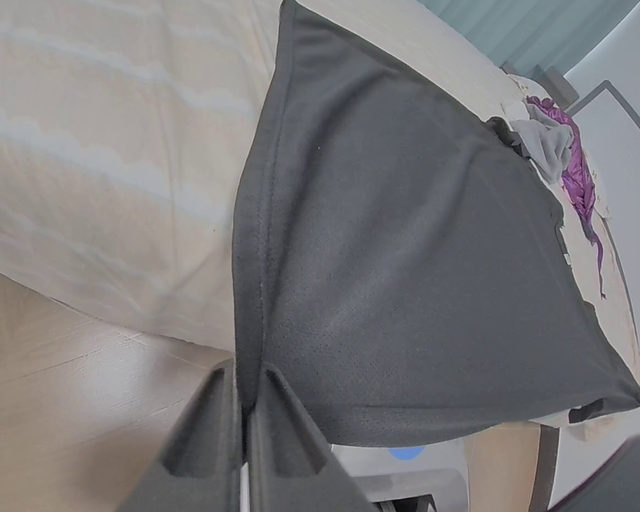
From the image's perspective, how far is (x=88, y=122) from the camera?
0.116m

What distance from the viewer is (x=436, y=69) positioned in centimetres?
47.3

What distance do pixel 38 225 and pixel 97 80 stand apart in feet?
0.365

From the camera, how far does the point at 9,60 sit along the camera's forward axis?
0.088 meters

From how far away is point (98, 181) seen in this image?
12.0 cm

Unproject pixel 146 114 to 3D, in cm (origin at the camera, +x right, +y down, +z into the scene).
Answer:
(-10.2, -8.6, 13.7)

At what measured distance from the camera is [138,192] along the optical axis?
0.130m

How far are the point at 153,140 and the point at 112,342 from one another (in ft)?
1.433

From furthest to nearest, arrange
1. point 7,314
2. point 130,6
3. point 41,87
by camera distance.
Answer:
point 7,314 > point 130,6 > point 41,87

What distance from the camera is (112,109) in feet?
0.412

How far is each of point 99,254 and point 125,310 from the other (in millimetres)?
100

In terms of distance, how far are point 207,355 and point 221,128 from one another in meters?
0.452

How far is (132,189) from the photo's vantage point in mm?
128

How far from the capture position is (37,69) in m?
0.100

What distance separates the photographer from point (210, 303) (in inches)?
7.43

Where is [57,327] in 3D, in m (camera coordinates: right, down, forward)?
(-0.438, 0.142, 0.355)

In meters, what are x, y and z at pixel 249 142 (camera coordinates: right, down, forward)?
(-0.043, -0.073, 0.170)

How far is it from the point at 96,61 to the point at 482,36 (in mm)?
1990

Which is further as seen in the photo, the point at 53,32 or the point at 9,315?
the point at 9,315

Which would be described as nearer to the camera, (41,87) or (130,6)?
(41,87)

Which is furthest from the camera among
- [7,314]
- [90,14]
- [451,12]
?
[451,12]

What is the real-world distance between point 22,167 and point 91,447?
19.01 inches

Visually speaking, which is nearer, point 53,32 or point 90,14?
point 53,32
